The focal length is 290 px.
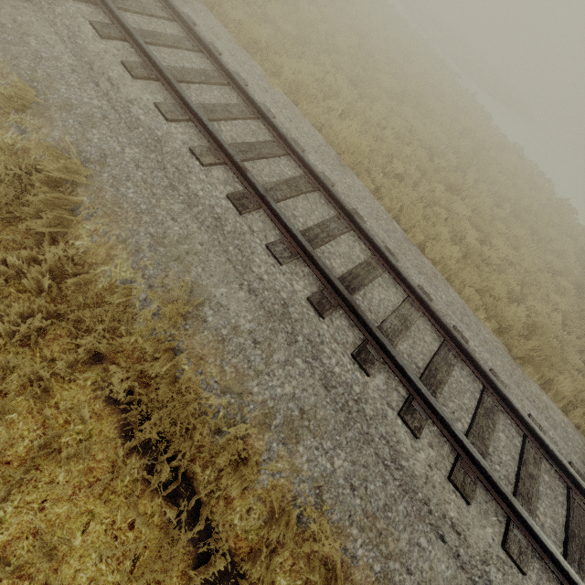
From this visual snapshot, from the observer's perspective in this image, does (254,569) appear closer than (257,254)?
Yes

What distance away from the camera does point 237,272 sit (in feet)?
13.3

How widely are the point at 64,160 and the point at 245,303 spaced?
2.69 m

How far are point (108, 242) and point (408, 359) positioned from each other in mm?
4490

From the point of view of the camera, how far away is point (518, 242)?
1059 cm

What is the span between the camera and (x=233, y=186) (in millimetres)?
4633

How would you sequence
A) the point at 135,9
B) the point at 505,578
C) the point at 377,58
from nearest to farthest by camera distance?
1. the point at 505,578
2. the point at 135,9
3. the point at 377,58

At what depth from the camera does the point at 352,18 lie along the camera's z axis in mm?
16312

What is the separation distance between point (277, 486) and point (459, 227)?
330 inches

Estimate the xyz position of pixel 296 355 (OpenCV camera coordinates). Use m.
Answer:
(0.05, 0.82, 3.84)

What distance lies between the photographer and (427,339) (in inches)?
197

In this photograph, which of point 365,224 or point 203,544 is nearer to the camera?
point 203,544

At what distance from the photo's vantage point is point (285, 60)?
28.2ft

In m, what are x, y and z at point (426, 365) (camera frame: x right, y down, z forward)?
(2.14, 1.16, 4.68)

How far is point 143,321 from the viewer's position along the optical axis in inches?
136

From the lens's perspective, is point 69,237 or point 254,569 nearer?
point 254,569

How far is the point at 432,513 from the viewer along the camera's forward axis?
3574mm

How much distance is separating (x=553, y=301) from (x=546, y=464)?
21.2 feet

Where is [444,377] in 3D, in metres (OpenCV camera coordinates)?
(2.41, 1.36, 4.64)

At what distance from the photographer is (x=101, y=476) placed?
9.27 ft

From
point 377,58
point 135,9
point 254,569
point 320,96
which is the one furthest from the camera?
point 377,58

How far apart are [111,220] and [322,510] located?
417 centimetres
